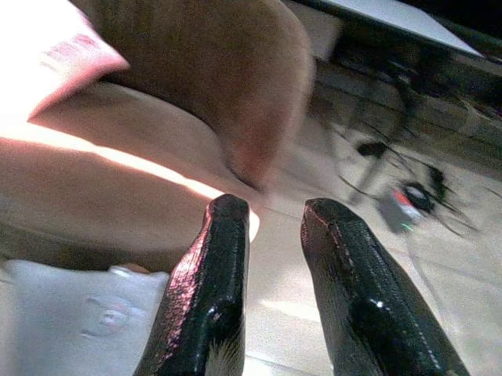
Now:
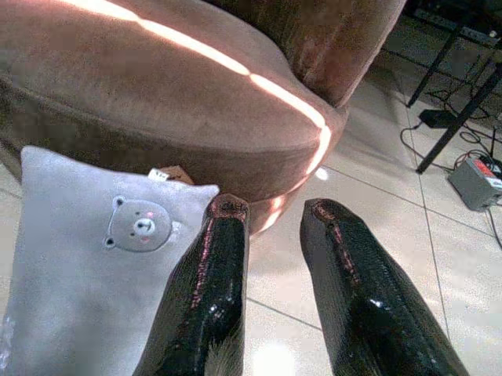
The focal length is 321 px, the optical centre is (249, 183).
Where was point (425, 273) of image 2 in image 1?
hidden
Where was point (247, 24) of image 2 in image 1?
[187, 112]
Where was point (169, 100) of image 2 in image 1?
[122, 219]
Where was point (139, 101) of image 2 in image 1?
[99, 223]
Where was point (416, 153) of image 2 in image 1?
[350, 184]
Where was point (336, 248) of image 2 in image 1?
on the gripper
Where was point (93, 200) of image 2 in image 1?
[70, 300]
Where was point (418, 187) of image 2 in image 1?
hidden
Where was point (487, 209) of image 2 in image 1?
[406, 230]
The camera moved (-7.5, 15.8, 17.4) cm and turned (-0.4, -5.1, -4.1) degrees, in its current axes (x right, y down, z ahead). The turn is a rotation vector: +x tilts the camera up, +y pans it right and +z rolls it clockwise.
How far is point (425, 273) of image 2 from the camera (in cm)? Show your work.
Match in image 1: hidden, so can't triangulate
Estimated depth ~ 86.7 cm
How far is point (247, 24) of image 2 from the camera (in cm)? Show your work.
Match in image 1: (187, 112)
Lens distortion: small
Corrected for the turn = (187, 112) rotated by (0.4, 5.1, 4.1) degrees = (221, 107)
Disparity in y = 107 - 24 = 83 px
Pixels from centre = 107 - 183 = -76 px
Depth = (focal length * move down - pixels from centre * move ahead) / disparity = (321 * 15.8 - (-76) * 17.4) / 83 = (5071.8 - (-1322.4)) / 83 = 6394.2 / 83 = 77.0 cm
